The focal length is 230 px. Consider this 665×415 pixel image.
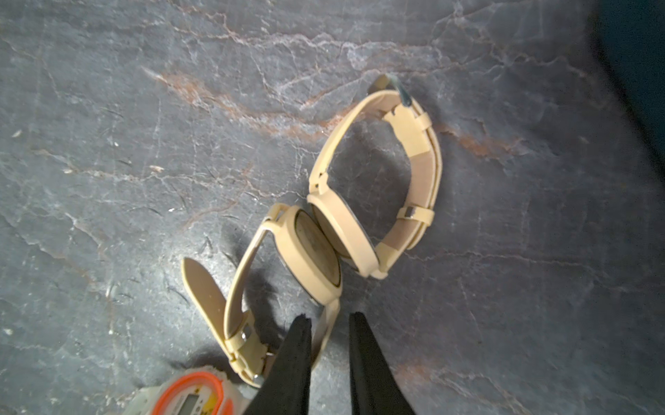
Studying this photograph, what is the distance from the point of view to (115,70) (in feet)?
0.371

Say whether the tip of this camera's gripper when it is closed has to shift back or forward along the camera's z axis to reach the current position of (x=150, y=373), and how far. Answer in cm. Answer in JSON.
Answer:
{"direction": "forward", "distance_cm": 1.9}

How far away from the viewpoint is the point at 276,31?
0.107 m

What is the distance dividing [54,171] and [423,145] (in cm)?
17.6

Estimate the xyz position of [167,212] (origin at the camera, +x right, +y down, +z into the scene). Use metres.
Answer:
(-0.077, 0.005, 0.112)

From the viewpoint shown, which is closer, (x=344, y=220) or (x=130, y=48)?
(x=344, y=220)

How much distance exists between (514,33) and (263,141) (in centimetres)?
11.8

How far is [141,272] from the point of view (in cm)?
11.4

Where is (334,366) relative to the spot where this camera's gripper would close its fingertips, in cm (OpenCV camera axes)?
(0.2, 2.1, 1.3)

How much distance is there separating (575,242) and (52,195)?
0.809 ft

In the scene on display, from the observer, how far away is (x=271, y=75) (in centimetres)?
10.8

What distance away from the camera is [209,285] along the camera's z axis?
4.07 inches

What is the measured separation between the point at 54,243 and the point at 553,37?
9.85 inches

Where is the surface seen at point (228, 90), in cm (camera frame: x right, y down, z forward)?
(-4.7, -4.8, 10.9)

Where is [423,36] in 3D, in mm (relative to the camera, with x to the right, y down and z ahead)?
(42, -68, 103)

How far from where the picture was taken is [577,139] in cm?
9.9

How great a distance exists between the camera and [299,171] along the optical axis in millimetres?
107

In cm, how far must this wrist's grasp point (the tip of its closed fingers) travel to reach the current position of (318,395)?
3.7

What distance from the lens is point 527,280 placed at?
101 mm

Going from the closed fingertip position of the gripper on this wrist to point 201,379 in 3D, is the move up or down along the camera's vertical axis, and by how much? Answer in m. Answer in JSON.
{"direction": "down", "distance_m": 0.022}

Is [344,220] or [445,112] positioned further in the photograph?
[445,112]

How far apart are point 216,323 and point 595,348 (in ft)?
0.526

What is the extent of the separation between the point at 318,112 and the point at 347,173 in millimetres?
29

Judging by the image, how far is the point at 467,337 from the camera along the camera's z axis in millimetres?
104
